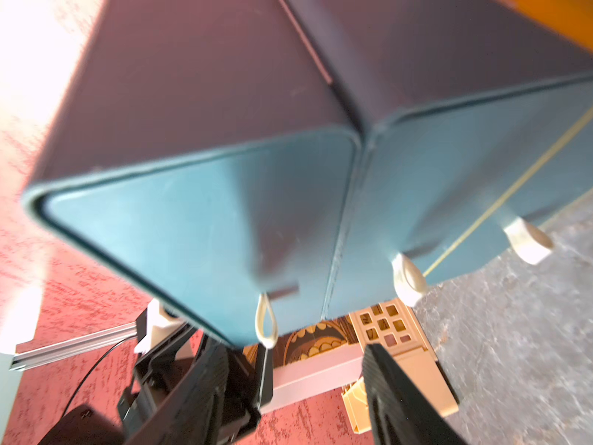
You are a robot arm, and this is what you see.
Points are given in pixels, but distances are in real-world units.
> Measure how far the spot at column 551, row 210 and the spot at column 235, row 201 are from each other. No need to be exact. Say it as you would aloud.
One hundred eighty-three millimetres.
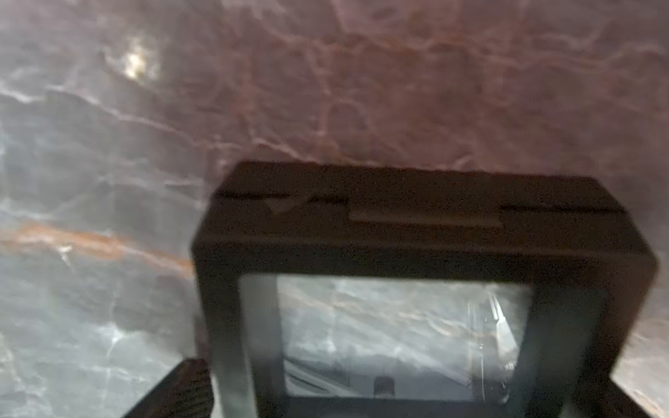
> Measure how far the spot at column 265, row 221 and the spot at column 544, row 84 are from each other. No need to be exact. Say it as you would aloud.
Fifty millimetres.
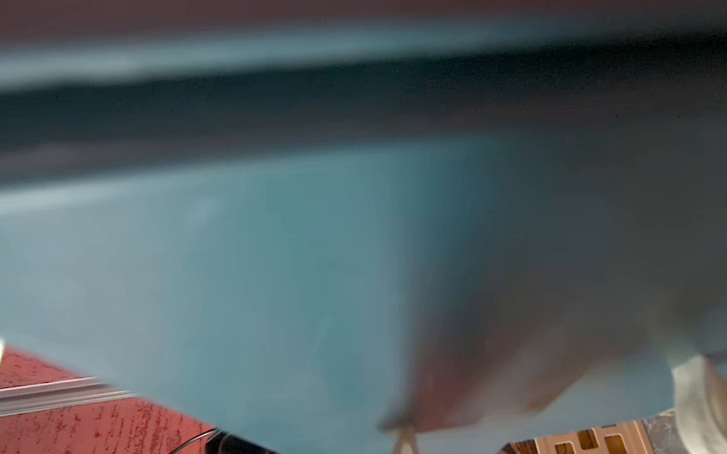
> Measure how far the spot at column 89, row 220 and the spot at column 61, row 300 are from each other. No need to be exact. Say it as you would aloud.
Thirteen millimetres.
